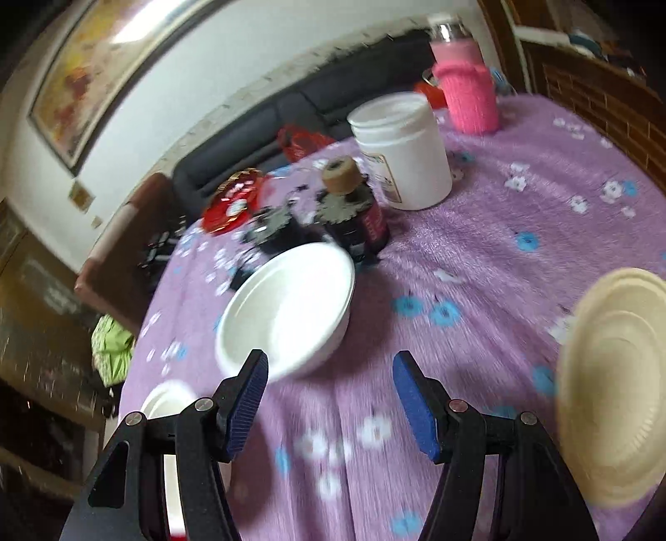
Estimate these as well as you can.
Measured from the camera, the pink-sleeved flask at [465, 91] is 0.225 m away.
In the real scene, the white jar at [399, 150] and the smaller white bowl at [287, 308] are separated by 0.180 m, point to point.
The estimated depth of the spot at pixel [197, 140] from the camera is 1.289 m.
